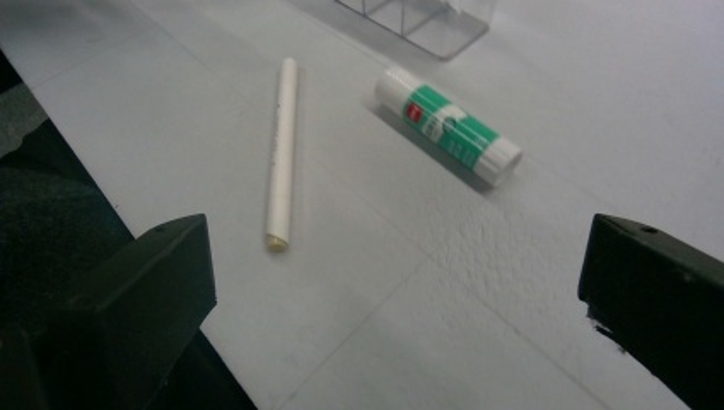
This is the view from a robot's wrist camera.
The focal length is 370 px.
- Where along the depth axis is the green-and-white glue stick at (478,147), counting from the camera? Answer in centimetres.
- 20.2 cm
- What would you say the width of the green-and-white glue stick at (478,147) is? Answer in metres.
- 0.022 m
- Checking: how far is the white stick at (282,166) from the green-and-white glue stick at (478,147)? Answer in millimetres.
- 112 mm
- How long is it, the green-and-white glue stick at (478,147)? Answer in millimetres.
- 98 mm
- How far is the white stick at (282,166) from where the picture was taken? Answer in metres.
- 0.219 m
